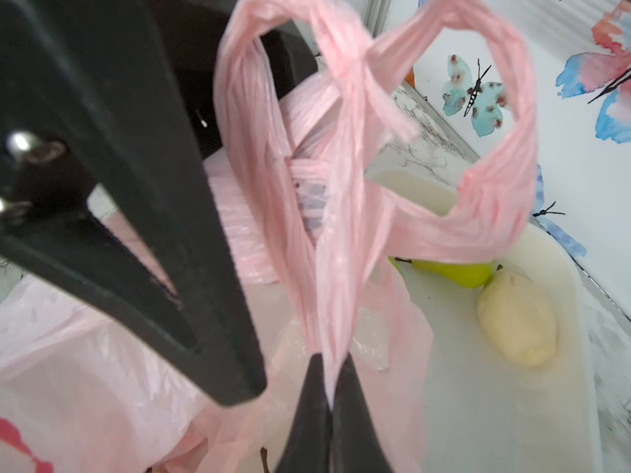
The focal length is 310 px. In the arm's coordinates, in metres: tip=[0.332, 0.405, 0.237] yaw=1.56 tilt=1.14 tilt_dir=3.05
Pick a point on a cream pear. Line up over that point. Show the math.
Cream pear: at (516, 324)
Spot straight below the gripper: (280, 427)
Offset right in the picture ~ 0.210 m
Offset up in the picture ~ 0.075 m
Picture right, in the arm's axes = (cos(yaw), sin(yaw)) = (cos(1.56), sin(1.56)) = (0.011, 1.000)
Picture up, in the arm's axes = (-sin(yaw), cos(yaw)) = (-1.000, 0.011)
Move = offset right * picture right + offset up * picture up = 0.210 * (0.011, 1.000) + 0.075 * (-1.000, 0.011) = (-0.073, 0.211) m
Target = tip + move = (0.332, 0.405) + (-0.073, 0.211) = (0.259, 0.616) m
Distance to move = sqrt((-0.073)**2 + 0.211**2) = 0.223 m
Lined up before the move (within 0.02 m)? 0.223 >= 0.02, so no
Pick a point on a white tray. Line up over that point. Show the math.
White tray: at (498, 399)
Spot straight below the gripper: (280, 427)
Offset right in the picture ~ 0.215 m
Offset up in the picture ~ 0.026 m
Picture right, in the arm's axes = (cos(yaw), sin(yaw)) = (cos(1.56), sin(1.56)) = (0.011, 1.000)
Picture up, in the arm's axes = (-sin(yaw), cos(yaw)) = (-1.000, 0.011)
Move = offset right * picture right + offset up * picture up = 0.215 * (0.011, 1.000) + 0.026 * (-1.000, 0.011) = (-0.024, 0.215) m
Target = tip + move = (0.332, 0.405) + (-0.024, 0.215) = (0.308, 0.620) m
Distance to move = sqrt((-0.024)**2 + 0.215**2) = 0.216 m
Lined up before the move (within 0.02 m)? 0.216 >= 0.02, so no
